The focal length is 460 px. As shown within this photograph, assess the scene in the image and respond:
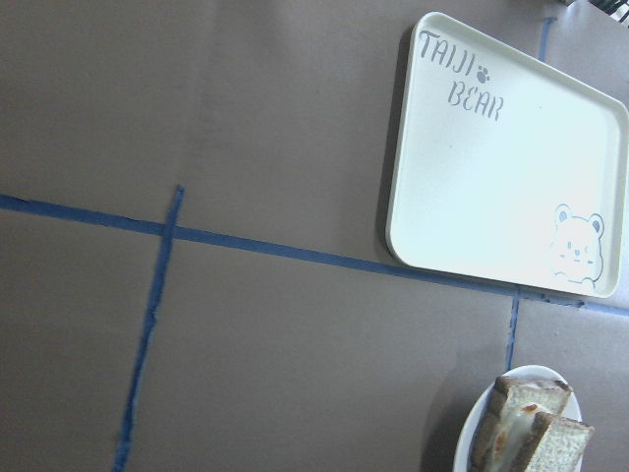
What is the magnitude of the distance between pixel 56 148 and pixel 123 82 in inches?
2.86

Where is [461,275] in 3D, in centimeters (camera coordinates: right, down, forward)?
(15.8, 4.0, 49.3)

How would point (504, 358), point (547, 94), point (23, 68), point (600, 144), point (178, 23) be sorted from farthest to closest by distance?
1. point (600, 144)
2. point (547, 94)
3. point (504, 358)
4. point (178, 23)
5. point (23, 68)

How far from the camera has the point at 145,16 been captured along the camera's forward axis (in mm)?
367

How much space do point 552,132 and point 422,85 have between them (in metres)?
0.197

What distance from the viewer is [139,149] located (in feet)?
1.190

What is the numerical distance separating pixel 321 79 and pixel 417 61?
11.3 centimetres

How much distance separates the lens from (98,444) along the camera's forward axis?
0.347 metres

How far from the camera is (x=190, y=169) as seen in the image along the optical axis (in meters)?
0.379

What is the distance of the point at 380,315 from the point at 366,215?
9.9cm

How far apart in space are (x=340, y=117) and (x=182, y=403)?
291 mm

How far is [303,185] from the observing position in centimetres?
42.1

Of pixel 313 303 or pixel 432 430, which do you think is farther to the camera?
pixel 432 430

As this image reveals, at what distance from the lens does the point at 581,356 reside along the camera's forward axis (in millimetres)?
567

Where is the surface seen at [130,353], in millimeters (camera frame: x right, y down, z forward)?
(-145, 90, 358)

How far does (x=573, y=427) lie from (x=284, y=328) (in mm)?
295

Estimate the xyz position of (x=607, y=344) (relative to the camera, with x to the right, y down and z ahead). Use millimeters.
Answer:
(379, 137, 589)

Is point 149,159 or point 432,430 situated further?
point 432,430

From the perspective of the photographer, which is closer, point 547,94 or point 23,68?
point 23,68

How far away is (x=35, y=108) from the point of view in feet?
1.094

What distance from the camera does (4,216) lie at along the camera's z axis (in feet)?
1.065

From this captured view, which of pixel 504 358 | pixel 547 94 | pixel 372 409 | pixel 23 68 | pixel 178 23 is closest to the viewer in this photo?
pixel 23 68

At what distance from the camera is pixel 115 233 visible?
0.355 meters
